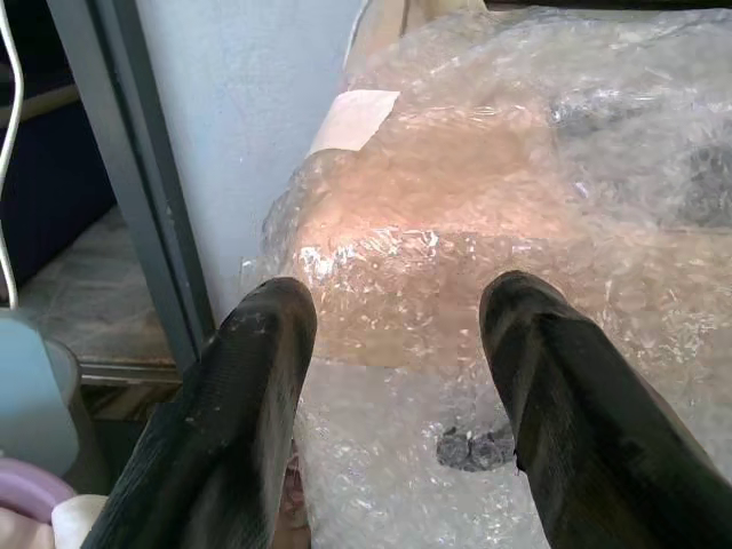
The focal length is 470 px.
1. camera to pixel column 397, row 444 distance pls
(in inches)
about 6.4 in
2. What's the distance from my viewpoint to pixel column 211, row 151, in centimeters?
about 69.9 cm
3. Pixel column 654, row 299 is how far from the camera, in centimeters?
about 11.8 cm
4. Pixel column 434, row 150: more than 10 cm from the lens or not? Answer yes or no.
yes
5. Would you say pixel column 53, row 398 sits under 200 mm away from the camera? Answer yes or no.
no
